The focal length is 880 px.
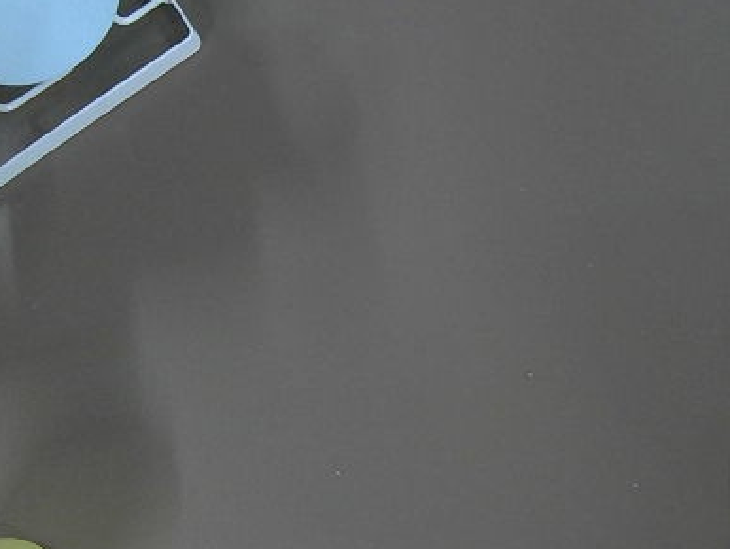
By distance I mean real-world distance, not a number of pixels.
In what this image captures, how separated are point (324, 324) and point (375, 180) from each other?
73mm

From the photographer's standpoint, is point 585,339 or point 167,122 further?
point 167,122

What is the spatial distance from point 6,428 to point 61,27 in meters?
0.194

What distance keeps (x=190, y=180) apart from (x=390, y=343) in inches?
4.95

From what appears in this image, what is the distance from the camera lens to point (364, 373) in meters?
0.410

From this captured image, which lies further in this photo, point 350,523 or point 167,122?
point 167,122

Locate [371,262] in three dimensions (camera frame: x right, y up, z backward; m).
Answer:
(0.003, 0.006, -0.418)

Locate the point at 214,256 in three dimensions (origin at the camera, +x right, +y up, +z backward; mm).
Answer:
(-72, 8, -426)

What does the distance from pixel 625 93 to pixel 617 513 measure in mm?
197

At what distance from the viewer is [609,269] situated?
0.405m

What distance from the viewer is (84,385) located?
42.3cm

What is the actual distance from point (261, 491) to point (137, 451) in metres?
0.062

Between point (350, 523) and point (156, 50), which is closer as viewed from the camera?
point (350, 523)

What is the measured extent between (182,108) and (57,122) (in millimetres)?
62

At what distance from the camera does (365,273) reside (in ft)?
1.368

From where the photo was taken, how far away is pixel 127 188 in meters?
0.436

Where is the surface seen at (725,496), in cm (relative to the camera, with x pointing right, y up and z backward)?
(16.2, -10.0, -38.4)

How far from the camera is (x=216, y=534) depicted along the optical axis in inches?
15.98

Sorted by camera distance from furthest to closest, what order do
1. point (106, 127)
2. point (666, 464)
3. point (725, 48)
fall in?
point (106, 127) → point (725, 48) → point (666, 464)

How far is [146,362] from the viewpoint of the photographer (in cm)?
42.2

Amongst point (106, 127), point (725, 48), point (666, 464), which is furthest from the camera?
point (106, 127)

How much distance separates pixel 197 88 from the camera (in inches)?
17.31

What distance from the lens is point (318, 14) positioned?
1.440 ft
